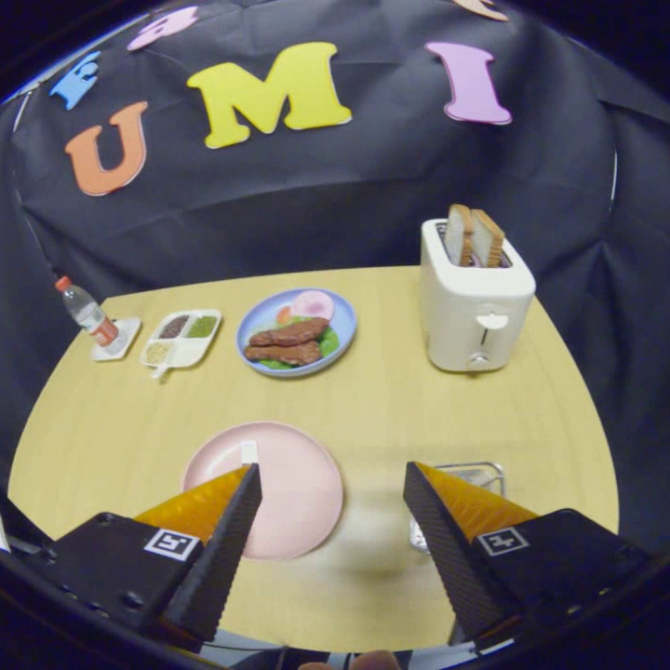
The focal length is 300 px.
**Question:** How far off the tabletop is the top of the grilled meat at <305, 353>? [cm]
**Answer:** About 3.8 cm

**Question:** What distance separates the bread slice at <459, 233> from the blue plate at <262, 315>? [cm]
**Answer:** About 37.0 cm

